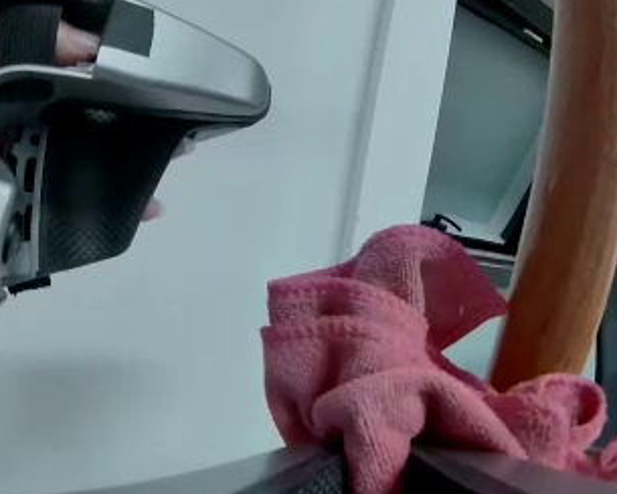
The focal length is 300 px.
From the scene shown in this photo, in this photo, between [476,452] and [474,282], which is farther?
[474,282]

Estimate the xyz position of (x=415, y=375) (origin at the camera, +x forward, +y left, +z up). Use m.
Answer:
(0.087, -0.033, -0.041)

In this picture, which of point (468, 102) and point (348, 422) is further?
point (468, 102)

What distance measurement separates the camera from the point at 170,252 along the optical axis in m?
0.37

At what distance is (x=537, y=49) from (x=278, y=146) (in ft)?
3.29

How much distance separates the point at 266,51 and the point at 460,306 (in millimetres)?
374

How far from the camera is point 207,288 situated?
382 mm

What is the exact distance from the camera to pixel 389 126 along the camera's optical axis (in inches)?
14.18

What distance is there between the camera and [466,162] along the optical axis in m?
0.97

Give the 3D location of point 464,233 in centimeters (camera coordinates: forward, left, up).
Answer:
(111.6, -61.6, 6.6)

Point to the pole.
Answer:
(579, 98)

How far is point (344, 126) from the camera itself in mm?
383

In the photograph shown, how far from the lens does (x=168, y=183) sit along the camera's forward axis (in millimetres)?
353

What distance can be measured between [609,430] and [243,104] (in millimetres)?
926

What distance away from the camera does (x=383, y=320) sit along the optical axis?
0.329 ft

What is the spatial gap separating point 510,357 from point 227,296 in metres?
0.35

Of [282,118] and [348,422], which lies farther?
[282,118]

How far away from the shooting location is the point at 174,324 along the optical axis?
0.38 m
